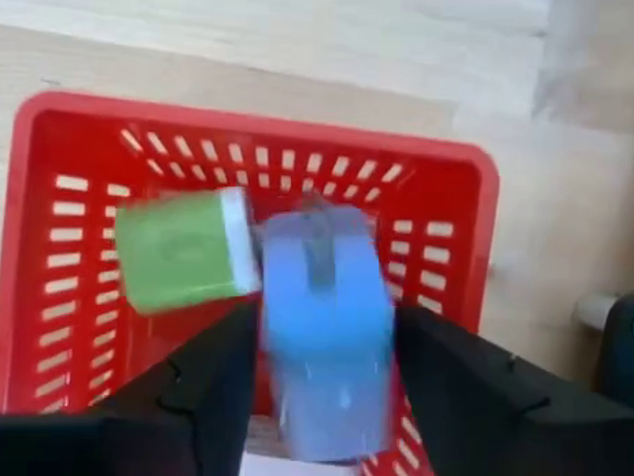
Q1. Does the green block located at column 181, row 250 fall inside the right half of the frame?
A. no B. yes
A1. A

Q2. Which way in the image should the green block located at column 181, row 250 be dragged so it ends up nearer the blue block located at column 324, row 302, left or right?
A. right B. left
A2. A

Q3. Suppose the picture is shown in a mirror. Does the red bin located at column 58, row 206 then appear on the left?
A. no B. yes
A3. A

